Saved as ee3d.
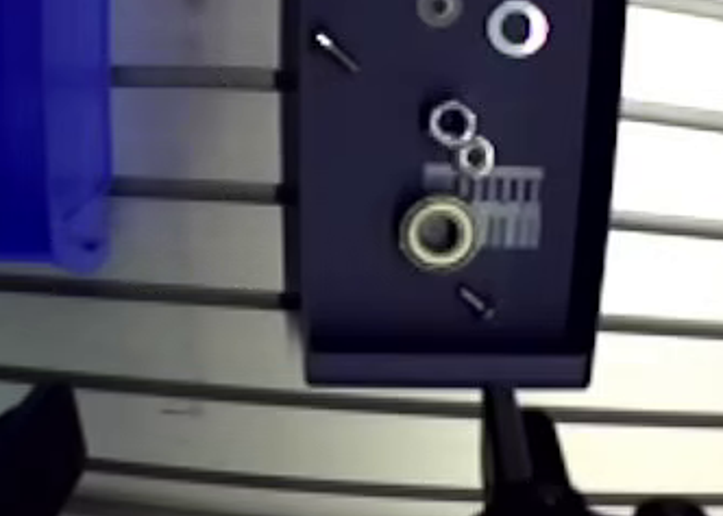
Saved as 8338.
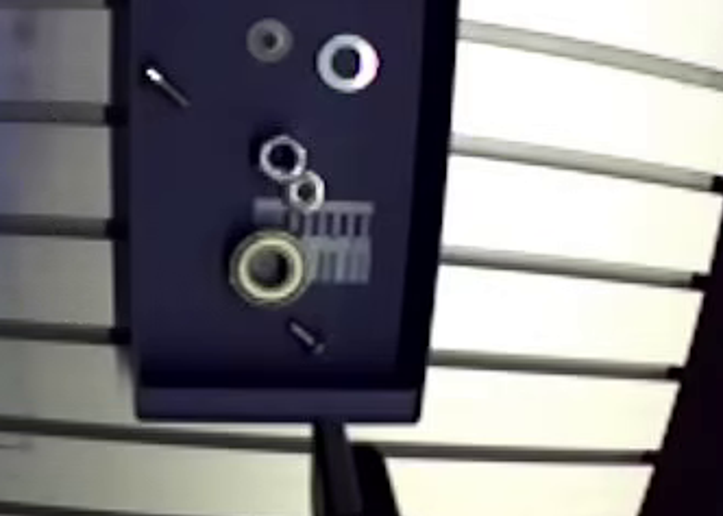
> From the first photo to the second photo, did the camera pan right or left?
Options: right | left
right
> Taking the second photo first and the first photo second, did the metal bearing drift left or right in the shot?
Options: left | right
right
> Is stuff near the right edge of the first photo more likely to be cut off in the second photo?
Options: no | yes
no
